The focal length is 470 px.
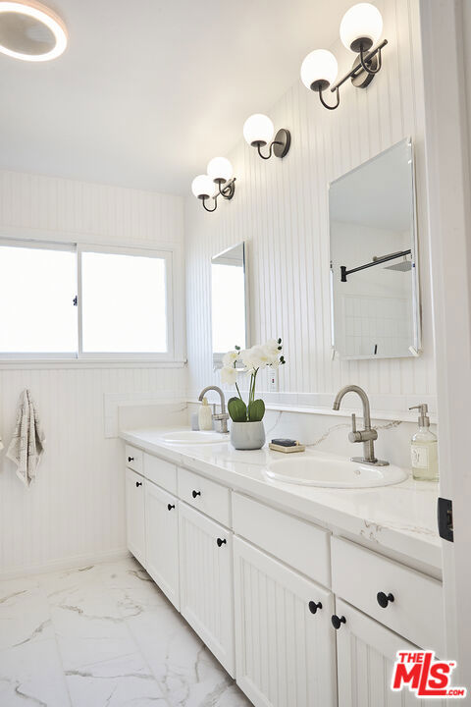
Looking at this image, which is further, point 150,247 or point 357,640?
point 150,247

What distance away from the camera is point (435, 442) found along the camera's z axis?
1286mm

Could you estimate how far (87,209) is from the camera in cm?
308

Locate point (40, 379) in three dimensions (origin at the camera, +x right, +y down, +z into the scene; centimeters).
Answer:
(-120, 16, 290)

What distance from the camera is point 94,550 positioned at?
2990 millimetres

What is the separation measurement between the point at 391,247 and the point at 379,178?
10.0 inches

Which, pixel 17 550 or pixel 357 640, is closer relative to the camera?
pixel 357 640

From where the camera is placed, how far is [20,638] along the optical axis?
212 centimetres

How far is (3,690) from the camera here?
69.1 inches

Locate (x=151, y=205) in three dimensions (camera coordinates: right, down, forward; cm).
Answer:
(-58, -102, 328)

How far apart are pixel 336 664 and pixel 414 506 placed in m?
0.44

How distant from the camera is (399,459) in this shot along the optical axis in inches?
59.9

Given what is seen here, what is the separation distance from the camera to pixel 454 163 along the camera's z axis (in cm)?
66

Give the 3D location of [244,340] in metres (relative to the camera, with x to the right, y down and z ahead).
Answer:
(0.05, -0.07, 2.50)

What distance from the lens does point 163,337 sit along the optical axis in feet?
10.8

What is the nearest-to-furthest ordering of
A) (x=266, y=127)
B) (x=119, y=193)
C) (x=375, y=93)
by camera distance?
(x=375, y=93) < (x=266, y=127) < (x=119, y=193)

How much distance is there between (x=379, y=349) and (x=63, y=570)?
2397 mm

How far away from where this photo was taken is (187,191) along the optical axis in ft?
10.7

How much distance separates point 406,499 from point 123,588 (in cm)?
201

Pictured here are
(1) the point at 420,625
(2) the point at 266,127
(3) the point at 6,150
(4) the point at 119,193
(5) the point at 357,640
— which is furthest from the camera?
(4) the point at 119,193

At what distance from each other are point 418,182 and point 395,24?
551 mm

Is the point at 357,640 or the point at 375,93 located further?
the point at 375,93

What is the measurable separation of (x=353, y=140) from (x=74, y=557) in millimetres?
2764
